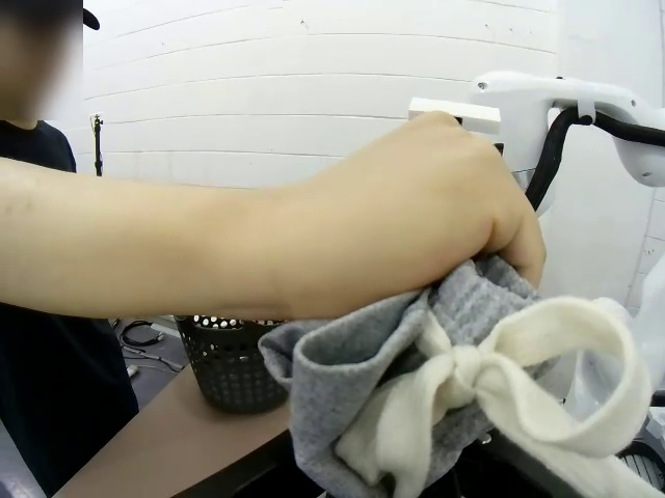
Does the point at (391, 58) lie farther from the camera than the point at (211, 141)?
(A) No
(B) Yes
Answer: (A) No
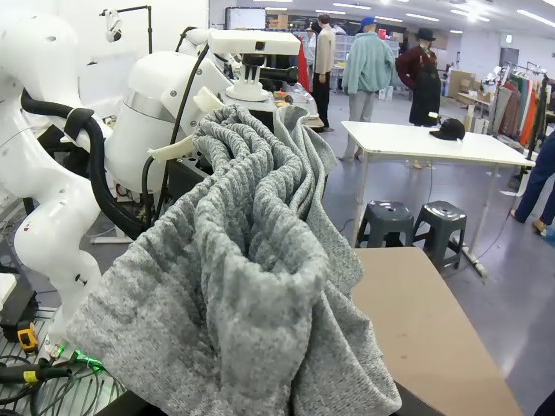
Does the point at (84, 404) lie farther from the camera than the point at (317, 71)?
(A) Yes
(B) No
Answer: (B) No
